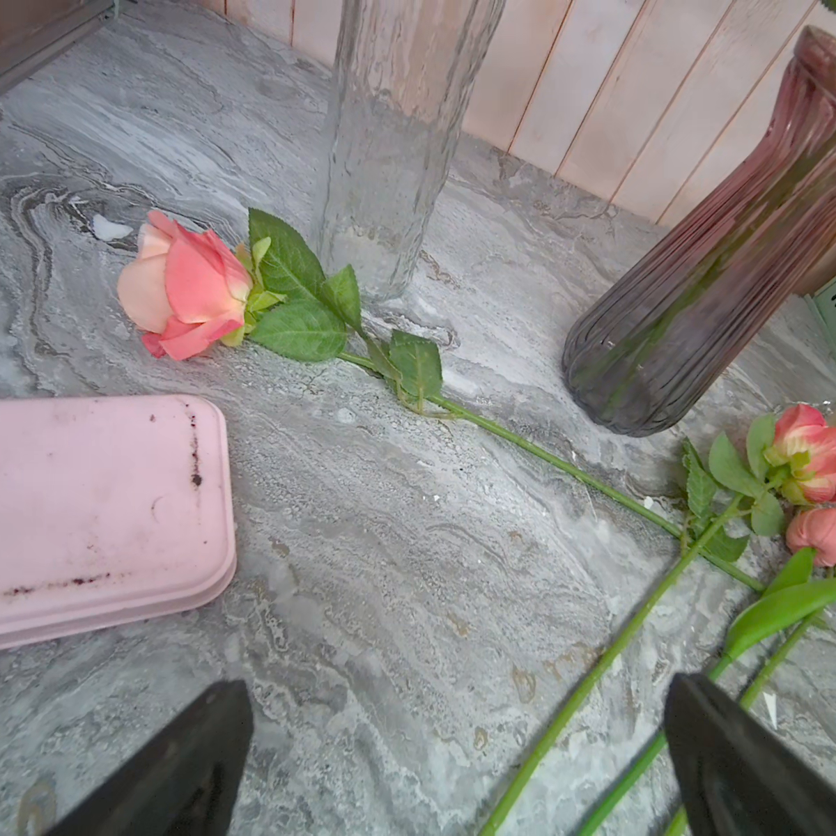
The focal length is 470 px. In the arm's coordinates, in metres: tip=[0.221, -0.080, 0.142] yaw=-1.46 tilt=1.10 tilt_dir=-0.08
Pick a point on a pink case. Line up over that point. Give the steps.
Pink case: at (3, 524)
Going straight down, the gripper lands at: (346, 731)
Gap right in the image: about -0.137 m
Gap up in the image: about 0.058 m
Image right, in the arm's axes = (cos(yaw), sin(yaw)) = (cos(-1.46), sin(-1.46)) = (0.111, -0.994)
Image up, in the arm's axes = (-sin(yaw), cos(yaw)) = (0.994, 0.111)
Move = gap right * image right + gap up * image up = -0.137 * (0.111, -0.994) + 0.058 * (0.994, 0.111) = (0.042, 0.143) m
New position = tip + move = (0.221, -0.080) + (0.042, 0.143) = (0.263, 0.063) m
Length of the move = sqrt(0.042^2 + 0.143^2) = 0.149 m
Lined up before the move (within 0.02 m)? 0.149 >= 0.02, so no
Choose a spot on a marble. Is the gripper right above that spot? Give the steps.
Marble: at (439, 582)
Going straight down, the gripper lands at: (346, 731)
Gap right in the image: about 0.039 m
Gap up in the image: about 0.063 m
Image right, in the arm's axes = (cos(yaw), sin(yaw)) = (cos(-1.46), sin(-1.46)) = (0.111, -0.994)
Image up, in the arm's axes = (-sin(yaw), cos(yaw)) = (0.994, 0.111)
Move = gap right * image right + gap up * image up = 0.039 * (0.111, -0.994) + 0.063 * (0.994, 0.111) = (0.067, -0.032) m
New position = tip + move = (0.221, -0.080) + (0.067, -0.032) = (0.288, -0.112) m
Length of the move = sqrt(0.067^2 + (-0.032)^2) = 0.074 m
Lined up (within 0.02 m)? 0.074 >= 0.02, so no
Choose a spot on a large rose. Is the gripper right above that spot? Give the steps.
Large rose: at (184, 285)
Going straight down, the gripper lands at: (346, 731)
Gap right in the image: about -0.110 m
Gap up in the image: about 0.171 m
Image right, in the arm's axes = (cos(yaw), sin(yaw)) = (cos(-1.46), sin(-1.46)) = (0.111, -0.994)
Image up, in the arm's axes = (-sin(yaw), cos(yaw)) = (0.994, 0.111)
Move = gap right * image right + gap up * image up = -0.110 * (0.111, -0.994) + 0.171 * (0.994, 0.111) = (0.158, 0.128) m
New position = tip + move = (0.221, -0.080) + (0.158, 0.128) = (0.379, 0.048) m
Length of the move = sqrt(0.158^2 + 0.128^2) = 0.203 m
Lined up (within 0.02 m)? 0.203 >= 0.02, so no
